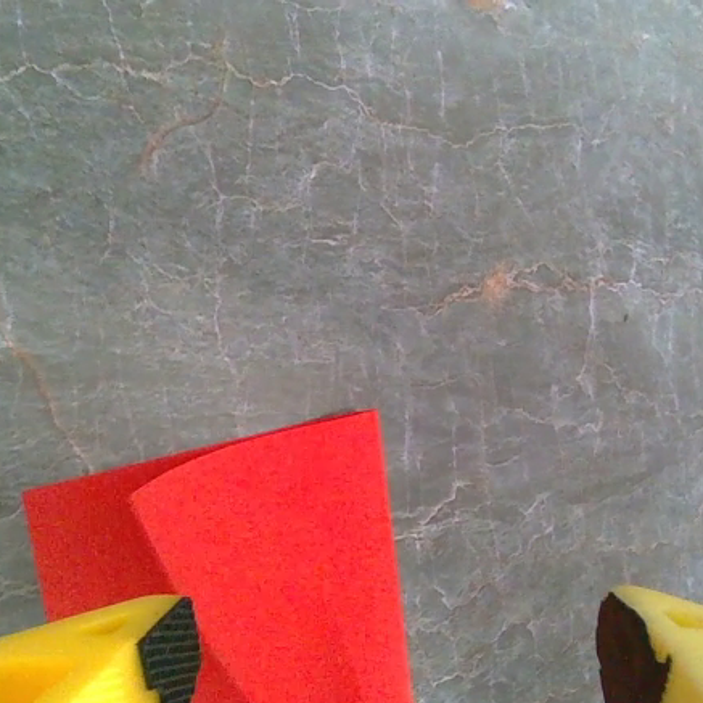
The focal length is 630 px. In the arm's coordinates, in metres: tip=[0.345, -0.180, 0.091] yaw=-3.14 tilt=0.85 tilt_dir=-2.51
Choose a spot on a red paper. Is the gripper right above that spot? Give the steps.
Red paper: at (267, 526)
Spot straight below the gripper: (176, 536)
Gap right in the picture ~ 0.025 m
Gap up in the picture ~ -0.002 m
Picture right, in the arm's axes = (cos(yaw), sin(yaw)) = (cos(-3.14), sin(-3.14)) = (-1.000, -0.002)
Picture up, in the arm's axes = (-sin(yaw), cos(yaw)) = (0.002, -1.000)
Move = gap right * picture right + gap up * picture up = 0.025 * (-1.000, -0.002) + (-0.002) * (0.002, -1.000) = (-0.025, 0.002) m
Target = tip + move = (0.345, -0.180) + (-0.025, 0.002) = (0.320, -0.178) m
Length of the move = sqrt((-0.025)**2 + 0.002**2) = 0.025 m
Lined up (within 0.02 m)? 0.025 >= 0.02, so no
